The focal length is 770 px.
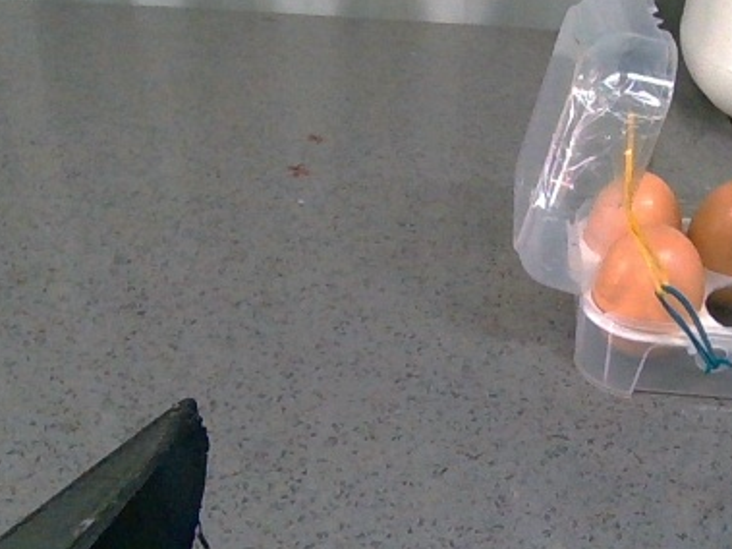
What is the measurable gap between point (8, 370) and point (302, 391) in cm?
11.6

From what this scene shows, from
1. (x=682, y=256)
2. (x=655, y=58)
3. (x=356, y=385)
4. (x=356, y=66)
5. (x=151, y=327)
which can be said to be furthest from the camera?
(x=356, y=66)

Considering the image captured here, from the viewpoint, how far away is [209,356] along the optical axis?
321mm

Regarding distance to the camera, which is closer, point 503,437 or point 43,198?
point 503,437

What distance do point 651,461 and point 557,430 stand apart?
0.035 metres

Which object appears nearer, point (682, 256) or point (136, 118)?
point (682, 256)

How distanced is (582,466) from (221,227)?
9.00 inches

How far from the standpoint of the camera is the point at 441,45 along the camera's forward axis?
700mm

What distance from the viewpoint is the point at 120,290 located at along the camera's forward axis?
0.363m

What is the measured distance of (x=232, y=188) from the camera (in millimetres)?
450

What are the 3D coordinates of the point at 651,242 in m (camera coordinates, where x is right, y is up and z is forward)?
(0.107, 0.012, 0.280)

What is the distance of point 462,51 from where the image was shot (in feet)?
2.246

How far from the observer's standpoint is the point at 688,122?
53.5cm

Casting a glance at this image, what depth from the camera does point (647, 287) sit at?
275 millimetres

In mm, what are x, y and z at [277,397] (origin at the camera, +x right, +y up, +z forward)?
(-33, -47, 300)

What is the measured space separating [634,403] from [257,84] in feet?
1.351

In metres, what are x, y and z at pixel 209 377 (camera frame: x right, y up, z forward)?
(-0.060, -0.040, 0.311)

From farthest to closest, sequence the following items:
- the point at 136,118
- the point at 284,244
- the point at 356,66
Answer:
the point at 356,66
the point at 136,118
the point at 284,244

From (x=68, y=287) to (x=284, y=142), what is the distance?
0.186m

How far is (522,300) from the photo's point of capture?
0.351 meters

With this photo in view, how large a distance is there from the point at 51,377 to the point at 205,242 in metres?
0.111

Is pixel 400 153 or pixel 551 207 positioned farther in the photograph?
pixel 400 153

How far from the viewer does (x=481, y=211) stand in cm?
42.3
